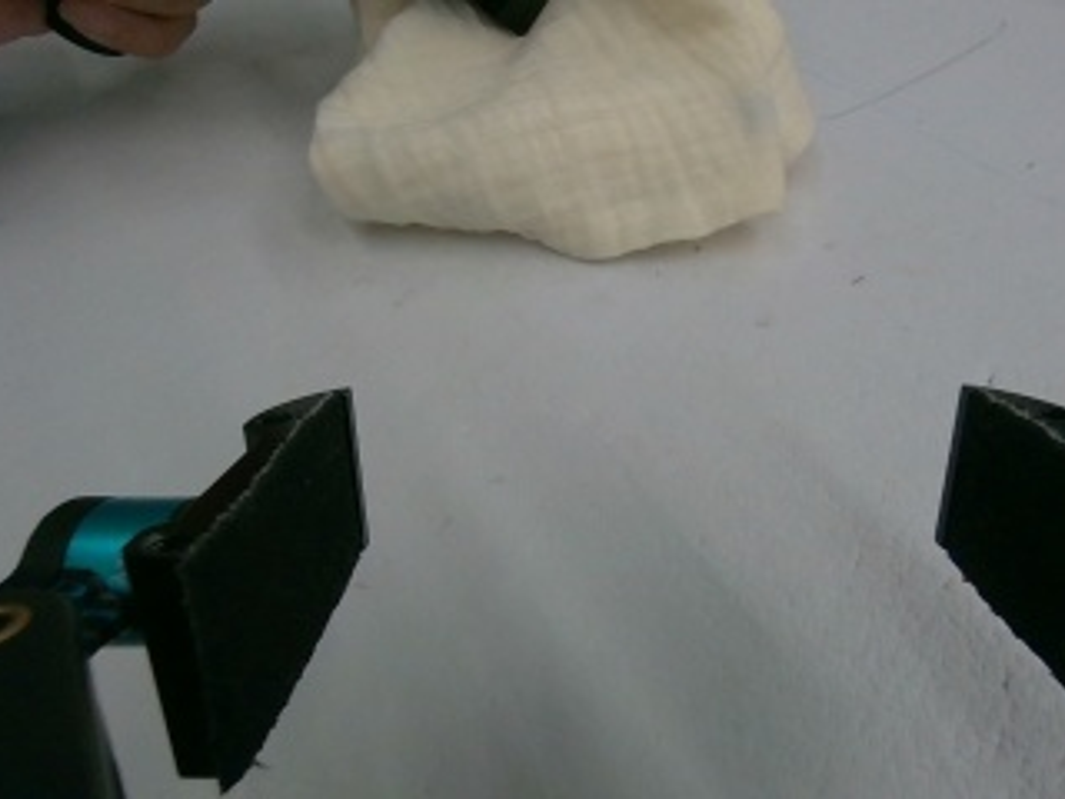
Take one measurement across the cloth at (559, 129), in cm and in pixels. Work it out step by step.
Physical size ≈ 14.7 cm
Endpoints: (314, 129), (813, 129)
Size in pixels = 813 − 314 = 499 px
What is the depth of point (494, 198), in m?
0.193
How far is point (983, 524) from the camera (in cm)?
9.1
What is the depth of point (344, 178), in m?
0.194
